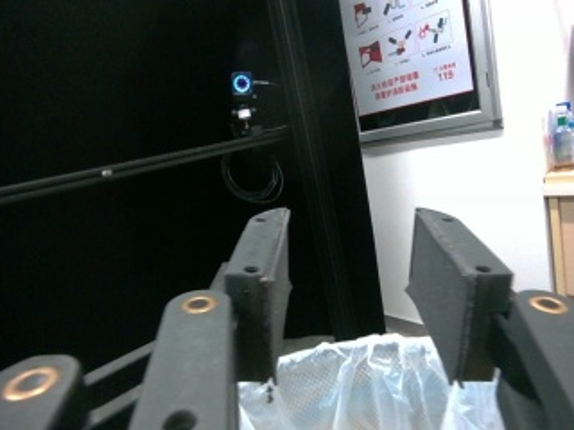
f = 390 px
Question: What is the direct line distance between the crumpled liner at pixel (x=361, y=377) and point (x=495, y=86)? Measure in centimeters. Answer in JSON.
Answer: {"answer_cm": 118.8}

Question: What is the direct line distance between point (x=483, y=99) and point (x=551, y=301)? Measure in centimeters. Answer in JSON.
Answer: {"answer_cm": 133.7}

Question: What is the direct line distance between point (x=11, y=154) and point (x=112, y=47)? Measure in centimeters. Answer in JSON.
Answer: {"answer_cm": 40.4}

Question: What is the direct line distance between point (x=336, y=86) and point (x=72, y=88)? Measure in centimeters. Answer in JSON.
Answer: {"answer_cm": 82.3}

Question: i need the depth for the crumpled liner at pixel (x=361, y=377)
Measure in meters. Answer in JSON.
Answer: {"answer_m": 0.287}

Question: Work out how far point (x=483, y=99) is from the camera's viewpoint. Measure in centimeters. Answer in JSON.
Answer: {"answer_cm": 120.4}

